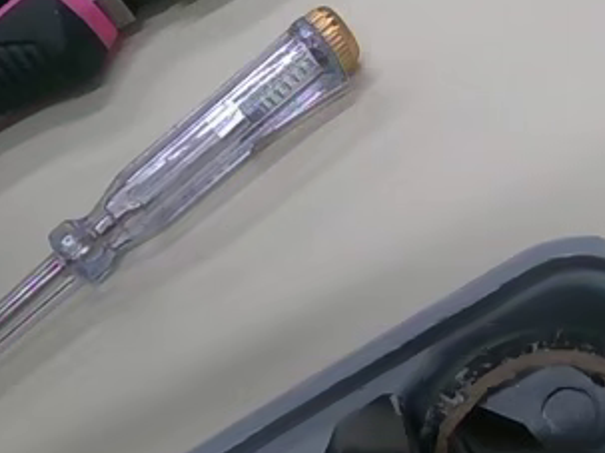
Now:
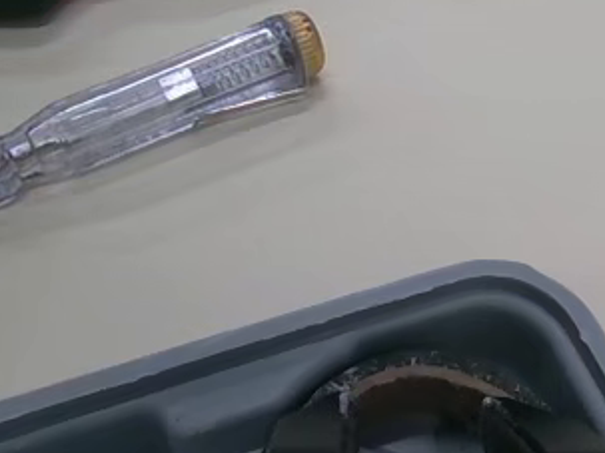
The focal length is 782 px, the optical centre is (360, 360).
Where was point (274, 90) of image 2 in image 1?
[318, 93]
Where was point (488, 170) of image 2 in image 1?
[549, 116]
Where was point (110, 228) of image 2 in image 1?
[201, 276]
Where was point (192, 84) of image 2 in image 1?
[238, 115]
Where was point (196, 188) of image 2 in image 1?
[268, 215]
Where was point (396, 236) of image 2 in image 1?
[467, 214]
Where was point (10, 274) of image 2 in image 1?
[127, 342]
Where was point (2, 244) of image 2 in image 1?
[113, 315]
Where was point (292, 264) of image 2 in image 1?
[372, 269]
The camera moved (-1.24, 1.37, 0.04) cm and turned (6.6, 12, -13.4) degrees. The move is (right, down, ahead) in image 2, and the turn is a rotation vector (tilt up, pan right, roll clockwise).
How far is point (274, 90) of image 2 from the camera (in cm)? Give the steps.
In image 1: (318, 93)
Lens distortion: small
Corrected for the turn = (318, 93) rotated by (-6.6, -12, 13.4) degrees = (208, 163)
Shift in y = 163 - 90 = 73 px
Pixels from centre = 163 - 360 = -197 px
Depth = (focal length * move down - pixels from centre * move ahead) / shift = (782 * 1.37 - (-197) * 0.04) / 73 = (1071.34 - (-7.88)) / 73 = 1079.22 / 73 = 14.8 cm
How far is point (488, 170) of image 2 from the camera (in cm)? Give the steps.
In image 1: (549, 116)
Lens distortion: small
Corrected for the turn = (549, 116) rotated by (-6.6, -12, 13.4) degrees = (418, 246)
Shift in y = 246 - 170 = 76 px
Pixels from centre = 246 - 360 = -114 px
Depth = (focal length * move down - pixels from centre * move ahead) / shift = (782 * 1.37 - (-114) * 0.04) / 76 = (1071.34 - (-4.56)) / 76 = 1075.9 / 76 = 14.2 cm
